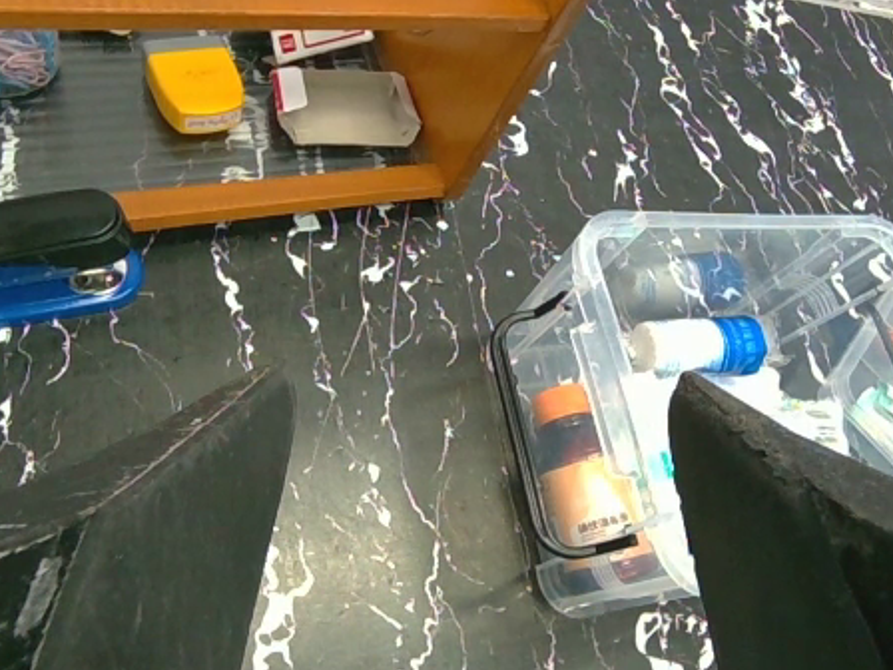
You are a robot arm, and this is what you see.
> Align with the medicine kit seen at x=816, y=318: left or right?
right
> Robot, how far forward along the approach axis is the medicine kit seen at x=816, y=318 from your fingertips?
0.206 meters
